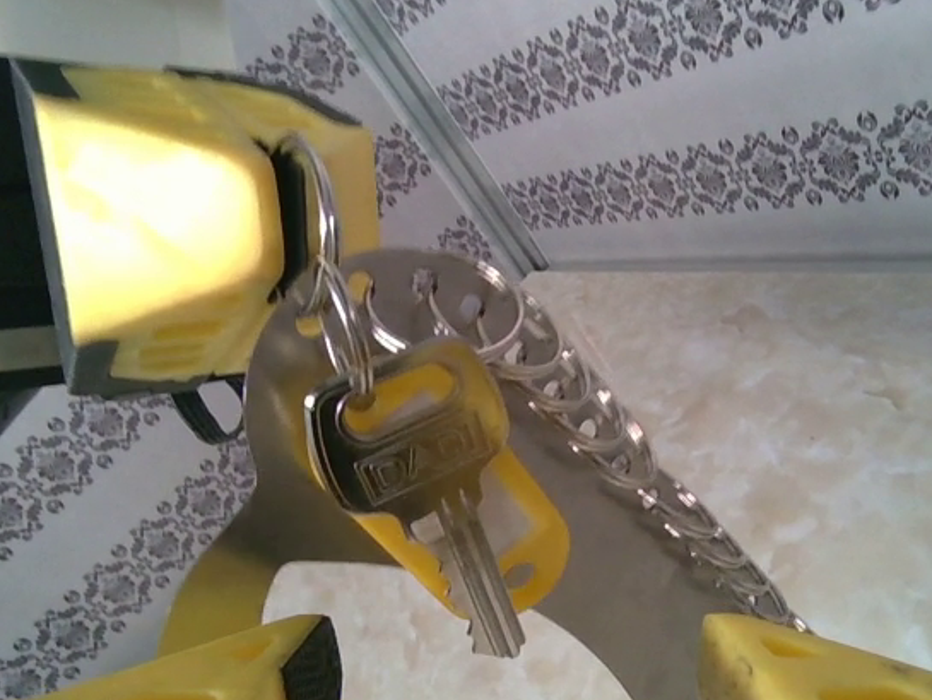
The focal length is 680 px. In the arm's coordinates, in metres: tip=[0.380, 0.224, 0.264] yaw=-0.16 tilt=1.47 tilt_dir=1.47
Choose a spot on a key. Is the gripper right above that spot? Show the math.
Key: pixel (424, 473)
Spot straight below the gripper: below the image
Offset right in the image ~ -0.003 m
Offset up in the image ~ 0.019 m
Image right, in the arm's axes = (cos(yaw), sin(yaw)) = (cos(-0.16), sin(-0.16)) = (0.987, -0.159)
Image up, in the arm's axes = (-sin(yaw), cos(yaw)) = (0.159, 0.987)
Move = offset right * image right + offset up * image up = -0.003 * (0.987, -0.159) + 0.019 * (0.159, 0.987) = (0.000, 0.019) m
Goal = tip + move = (0.380, 0.224) + (0.000, 0.019) = (0.380, 0.243) m
Distance to move = sqrt(0.000**2 + 0.019**2) = 0.019 m
Lined up (within 0.02 m)? 0.019 < 0.02, so yes
